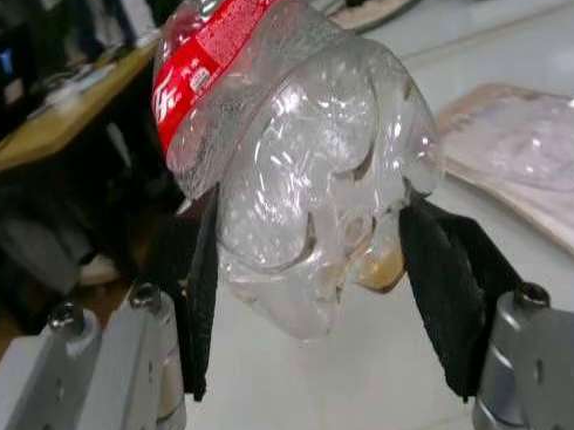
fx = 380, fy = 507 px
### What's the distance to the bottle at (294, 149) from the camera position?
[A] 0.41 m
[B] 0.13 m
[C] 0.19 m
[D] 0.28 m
B

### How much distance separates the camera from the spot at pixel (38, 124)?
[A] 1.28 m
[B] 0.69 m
A

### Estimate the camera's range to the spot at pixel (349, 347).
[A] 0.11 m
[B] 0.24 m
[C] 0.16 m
B

